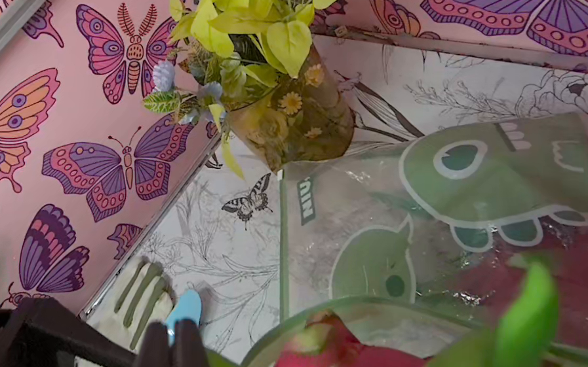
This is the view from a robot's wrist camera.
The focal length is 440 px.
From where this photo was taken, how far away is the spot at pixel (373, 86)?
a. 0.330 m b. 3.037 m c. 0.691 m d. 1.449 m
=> c. 0.691 m
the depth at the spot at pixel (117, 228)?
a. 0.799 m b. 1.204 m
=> a. 0.799 m
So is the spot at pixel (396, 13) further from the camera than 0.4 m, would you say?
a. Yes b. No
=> a. Yes
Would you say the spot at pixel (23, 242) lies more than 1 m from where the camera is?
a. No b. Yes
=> a. No
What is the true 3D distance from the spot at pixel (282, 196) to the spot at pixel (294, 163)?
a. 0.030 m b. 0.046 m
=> b. 0.046 m
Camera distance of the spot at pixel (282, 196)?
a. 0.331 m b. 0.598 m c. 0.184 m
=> b. 0.598 m
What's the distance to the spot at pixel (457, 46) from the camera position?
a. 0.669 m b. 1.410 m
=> a. 0.669 m
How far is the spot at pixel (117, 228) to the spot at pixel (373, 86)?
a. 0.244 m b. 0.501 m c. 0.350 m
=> b. 0.501 m
